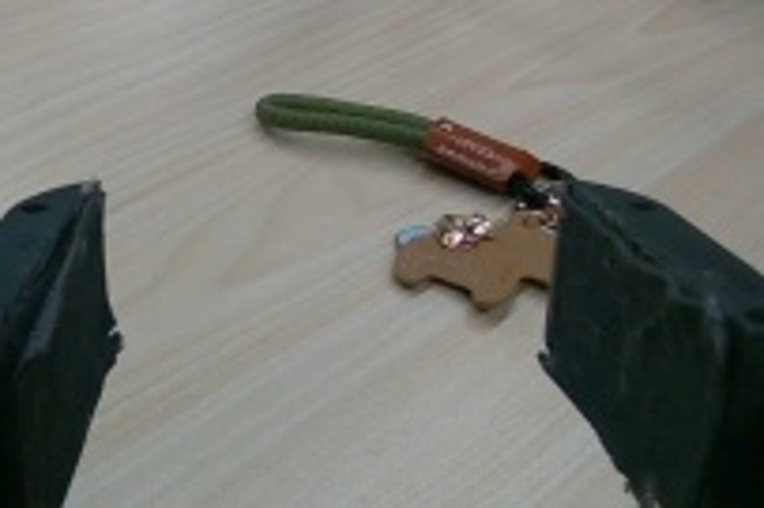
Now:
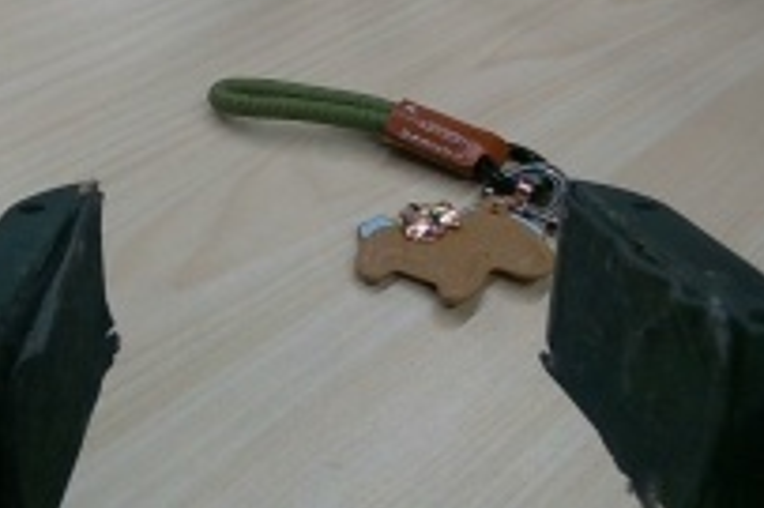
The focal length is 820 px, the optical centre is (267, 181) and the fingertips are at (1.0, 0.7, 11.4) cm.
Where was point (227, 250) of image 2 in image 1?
[272, 253]
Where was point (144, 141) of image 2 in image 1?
[194, 150]
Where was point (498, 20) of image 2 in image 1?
[532, 46]
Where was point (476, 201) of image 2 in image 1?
[508, 213]
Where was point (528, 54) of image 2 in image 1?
[560, 79]
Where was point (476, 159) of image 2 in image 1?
[509, 175]
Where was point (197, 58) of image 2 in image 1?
[243, 75]
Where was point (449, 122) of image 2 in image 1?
[485, 140]
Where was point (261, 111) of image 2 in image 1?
[305, 125]
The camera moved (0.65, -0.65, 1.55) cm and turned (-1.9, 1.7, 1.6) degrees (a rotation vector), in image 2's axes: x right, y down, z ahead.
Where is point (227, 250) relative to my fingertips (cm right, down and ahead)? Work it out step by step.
Match in image 1: (272, 253)
Lens distortion: small
With the camera's turn undone = (272, 253) rotated by (1.9, -1.7, -1.6) degrees = (249, 226)
Shift in y = 226 − 250 = -24 px
Pixels from centre = 226 − 181 = 45 px
Depth = (focal length × move down − pixels from centre × move ahead) ÷ shift = (820 × (-0.65) − 45 × 1.55) ÷ (-24) = (-533 − 69.75) ÷ (-24) = -602.75 ÷ (-24) = 25.1 cm
Right of the camera = (x − centre x) × depth ÷ focal length = (227 − 267) × 25.1 ÷ 820 = -1.2 cm
Down from the camera = (y − centre y) × depth ÷ focal length = (250 − 181) × 25.1 ÷ 820 = 2.1 cm
Offset = (right, down, depth) − fingertips = (-1.2, 2.1, 25.1) − (1.0, 0.7, 11.4) = (-2.2, 1.4, 13.7) cm
Between the fingers? no
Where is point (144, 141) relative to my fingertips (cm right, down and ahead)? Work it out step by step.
Match in image 1: (194, 150)
Lens distortion: small
With the camera's turn undone = (194, 150) rotated by (1.9, -1.7, -1.6) degrees = (168, 125)
Shift in x = 168 − 144 = 24 px
Pixels from centre = 168 − 267 = -99 px
Depth = (focal length × move right − pixels from centre × move ahead) ÷ shift = (820 × 0.65 − (-99) × 1.55) ÷ 24 = (533 − (-153.45)) ÷ 24 = 686.45 ÷ 24 = 28.6 cm
Right of the camera = (x − centre x) × depth ÷ focal length = (144 − 267) × 28.6 ÷ 820 = -4.3 cm
Down from the camera = (y − centre y) × depth ÷ focal length = (141 − 181) × 28.6 ÷ 820 = -1.4 cm
Offset = (right, down, depth) − fingertips = (-4.3, -1.4, 28.6) − (1.0, 0.7, 11.4) = (-5.3, -2.1, 17.2) cm
Between the fingers? no
